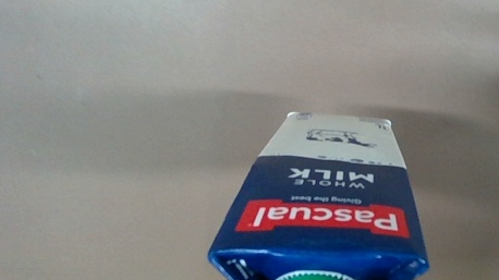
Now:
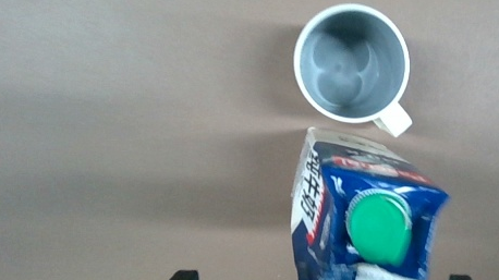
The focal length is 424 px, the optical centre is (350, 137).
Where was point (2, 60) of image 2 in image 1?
[329, 86]
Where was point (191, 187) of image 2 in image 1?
[461, 190]
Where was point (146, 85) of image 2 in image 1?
[437, 107]
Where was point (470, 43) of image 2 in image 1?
out of view
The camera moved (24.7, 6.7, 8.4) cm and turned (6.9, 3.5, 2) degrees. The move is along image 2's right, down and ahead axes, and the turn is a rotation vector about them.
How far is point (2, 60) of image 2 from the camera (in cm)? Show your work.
Same point in image 1: (329, 86)
Lens distortion: small
With the camera's turn undone = (329, 86) rotated by (-6.9, -3.5, -2) degrees = (302, 138)
Parallax in x = 302 − 2 = 300 px
Pixels from centre = 302 − 350 = -48 px
Depth = (focal length × move right − pixels from centre × move ahead) / parallax = (424 × 24.7 − (-48) × 8.4) / 300 = (10472.8 − (-403.2)) / 300 = 10876 / 300 = 36.3 cm
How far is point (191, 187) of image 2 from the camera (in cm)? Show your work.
Same point in image 1: (461, 190)
Lens distortion: small
With the camera's turn undone = (461, 190) rotated by (-6.9, -3.5, -2) degrees = (438, 238)
Parallax in x = 438 − 191 = 247 px
Pixels from centre = 438 − 350 = 88 px
Depth = (focal length × move right − pixels from centre × move ahead) / parallax = (424 × 24.7 − 88 × 8.4) / 247 = (10472.8 − 739.2) / 247 = 9733.6 / 247 = 39.4 cm
